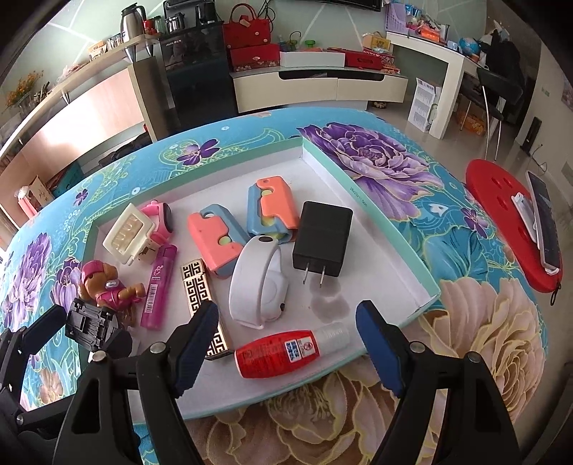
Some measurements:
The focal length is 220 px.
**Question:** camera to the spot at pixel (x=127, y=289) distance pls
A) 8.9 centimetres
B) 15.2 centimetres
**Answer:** B)

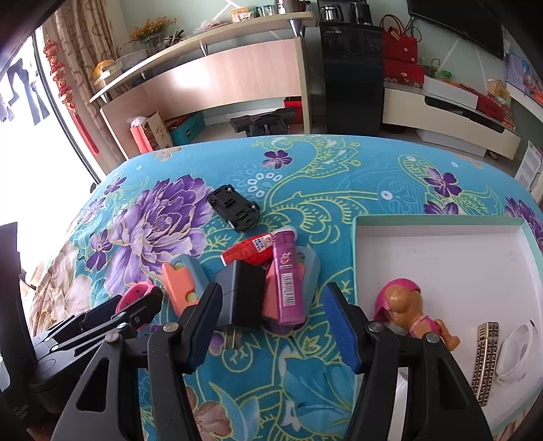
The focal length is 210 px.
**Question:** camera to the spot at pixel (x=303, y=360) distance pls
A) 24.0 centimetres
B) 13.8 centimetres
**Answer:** B)

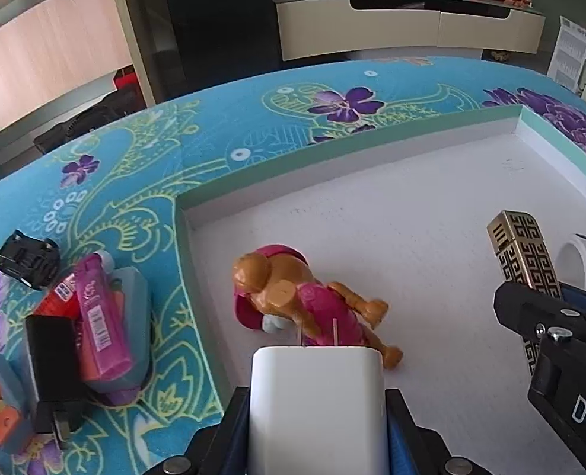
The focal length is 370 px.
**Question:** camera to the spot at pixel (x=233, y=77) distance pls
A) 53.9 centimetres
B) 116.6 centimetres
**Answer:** B)

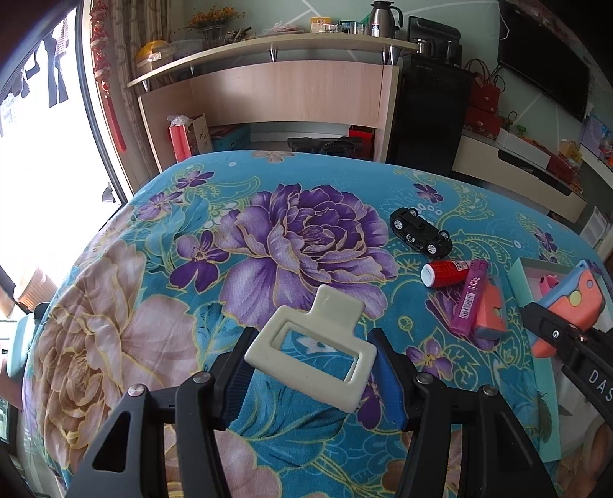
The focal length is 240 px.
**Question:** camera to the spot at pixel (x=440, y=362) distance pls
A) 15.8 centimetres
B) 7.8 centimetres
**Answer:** A)

